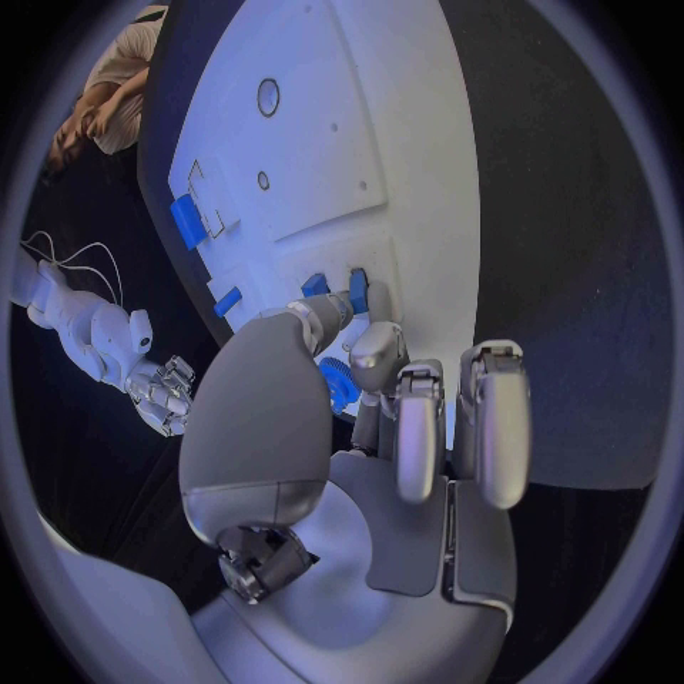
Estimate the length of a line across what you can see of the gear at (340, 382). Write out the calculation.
Actual span ≈ 5.4 cm
Edge pixels: (333, 358), (347, 405)
Apparent span = √((347 − 333)² + (405 − 358)²) = 49 px
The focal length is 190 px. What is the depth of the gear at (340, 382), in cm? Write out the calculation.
Depth = focal length × actual span / apparent span = 190 × 5.4 / 49 = 20.9 cm
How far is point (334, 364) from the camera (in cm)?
21.9
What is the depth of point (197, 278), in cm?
34.8
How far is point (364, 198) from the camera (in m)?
0.099
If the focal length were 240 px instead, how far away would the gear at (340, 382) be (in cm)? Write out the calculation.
Depth = focal length × actual span / apparent span = 240 × 5.4 / 49 = 26.4 cm
